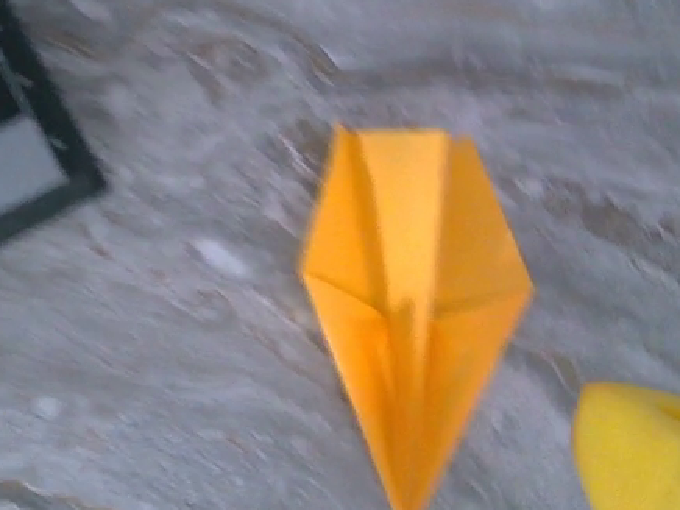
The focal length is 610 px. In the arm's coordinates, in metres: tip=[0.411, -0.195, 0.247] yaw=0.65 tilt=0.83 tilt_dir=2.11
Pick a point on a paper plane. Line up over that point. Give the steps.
Paper plane: pixel (417, 300)
Where the gripper would land: (218, 431)
Gap right in the picture ≈ 0.093 m
Gap up in the picture ≈ 0.060 m
Picture right, in the arm's axes = (cos(yaw), sin(yaw)) = (cos(0.65), sin(0.65)) = (0.796, 0.605)
Picture up, in the arm's axes = (-sin(yaw), cos(yaw)) = (-0.605, 0.796)
Move = gap right · picture right + gap up · picture up = 0.093 · (0.796, 0.605) + 0.060 · (-0.605, 0.796) = (0.038, 0.104) m
Target = tip + move = (0.411, -0.195) + (0.038, 0.104) = (0.449, -0.091) m
Length of the move = √(0.038² + 0.104²) = 0.111 m
Lined up already (within 0.02 m)? 0.111 ≥ 0.02, so no
